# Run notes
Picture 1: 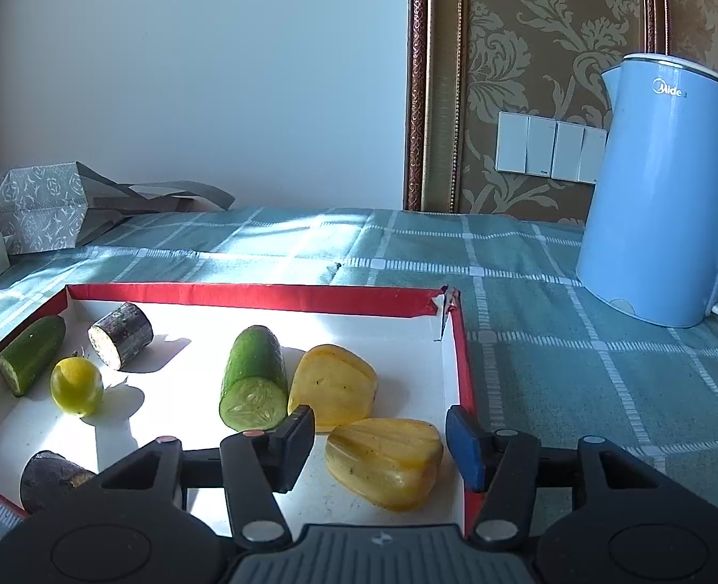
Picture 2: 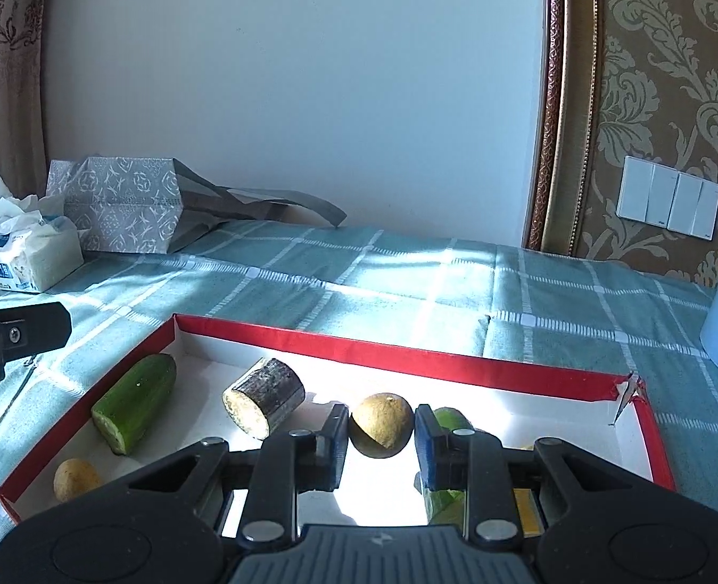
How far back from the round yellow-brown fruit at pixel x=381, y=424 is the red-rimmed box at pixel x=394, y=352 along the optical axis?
4.4 inches
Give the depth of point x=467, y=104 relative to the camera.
21.0 inches
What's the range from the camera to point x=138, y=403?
7.8 inches
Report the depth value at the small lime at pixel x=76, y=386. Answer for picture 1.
7.0 inches
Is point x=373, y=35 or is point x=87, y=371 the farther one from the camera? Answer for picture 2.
point x=373, y=35
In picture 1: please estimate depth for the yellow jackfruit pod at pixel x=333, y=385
7.4 inches
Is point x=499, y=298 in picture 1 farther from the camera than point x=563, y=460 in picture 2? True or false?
true
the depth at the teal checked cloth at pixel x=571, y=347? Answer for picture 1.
9.9 inches
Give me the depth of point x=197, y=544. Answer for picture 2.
1.9 inches
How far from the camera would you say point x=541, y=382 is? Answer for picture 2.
8.5 inches
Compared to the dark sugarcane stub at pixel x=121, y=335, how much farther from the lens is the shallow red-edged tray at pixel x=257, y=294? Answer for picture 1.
1.8 inches
